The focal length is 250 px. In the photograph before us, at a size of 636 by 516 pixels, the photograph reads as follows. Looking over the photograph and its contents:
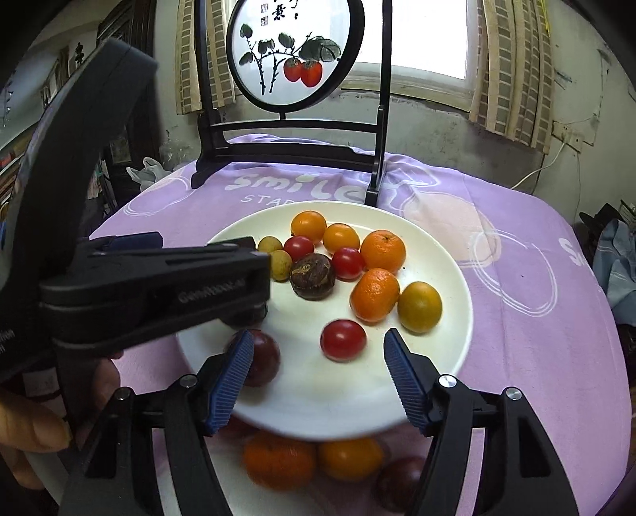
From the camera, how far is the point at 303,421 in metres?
0.126

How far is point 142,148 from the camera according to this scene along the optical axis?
104.6 centimetres

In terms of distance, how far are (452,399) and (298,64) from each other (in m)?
0.419

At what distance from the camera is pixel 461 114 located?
67.7 centimetres

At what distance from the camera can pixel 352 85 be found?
758 mm

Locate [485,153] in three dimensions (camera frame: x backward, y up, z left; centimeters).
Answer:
(-73.7, 47.3, -66.9)

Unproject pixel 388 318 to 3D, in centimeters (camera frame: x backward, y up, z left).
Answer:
(-20.4, -4.1, -5.9)

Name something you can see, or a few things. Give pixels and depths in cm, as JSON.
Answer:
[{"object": "cherry tomato", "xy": [343, 340], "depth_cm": 16.1}, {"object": "yellow fruit", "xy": [350, 459], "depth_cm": 10.7}, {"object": "dark purple passion fruit", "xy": [260, 357], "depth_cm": 14.1}, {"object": "white plate", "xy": [445, 254], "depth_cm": 22.2}]

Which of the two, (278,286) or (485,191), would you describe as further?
(485,191)

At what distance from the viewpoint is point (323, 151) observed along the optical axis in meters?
0.385

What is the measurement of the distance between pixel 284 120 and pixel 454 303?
0.375m

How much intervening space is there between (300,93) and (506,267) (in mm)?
382

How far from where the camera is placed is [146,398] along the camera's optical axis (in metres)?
0.063

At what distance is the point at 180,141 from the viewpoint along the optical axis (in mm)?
1161

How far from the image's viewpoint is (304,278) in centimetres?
20.9

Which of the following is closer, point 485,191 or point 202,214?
point 202,214

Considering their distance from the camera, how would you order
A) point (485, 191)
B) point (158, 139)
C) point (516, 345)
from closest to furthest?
point (516, 345) → point (485, 191) → point (158, 139)

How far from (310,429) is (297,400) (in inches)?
1.50
